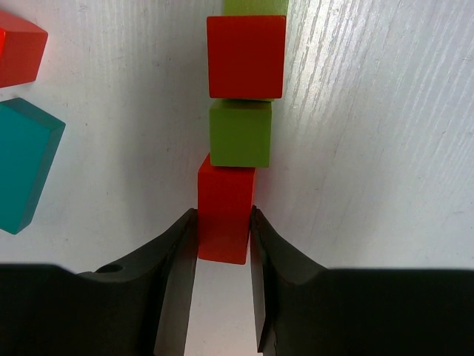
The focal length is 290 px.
- A list sorted from nearest to farthest from the camera puts the teal bar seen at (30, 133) before the red block seen at (246, 44). Is that order wrong or correct?
A: wrong
B: correct
- A
- Would a robot that believes the red block seen at (246, 44) is further left than the teal bar in this view be mistaken?
A: yes
B: no
- A
- Suppose the red cube seen at (22, 38) leans over sideways onto the red block seen at (246, 44). Which side of the red cube seen at (22, 38) should be propped, right or left, camera's view?
A: left
B: right
- B
- If the items were numbered upward starting from the bottom of the picture, which of the red cube seen at (22, 38) or the teal bar gets the larger number?
A: the teal bar
B: the red cube
- B
- Placing a thin print of this photo face down on a lightbox and looking down through the paper, which side would the teal bar appear on: left or right?
A: right
B: left
- A
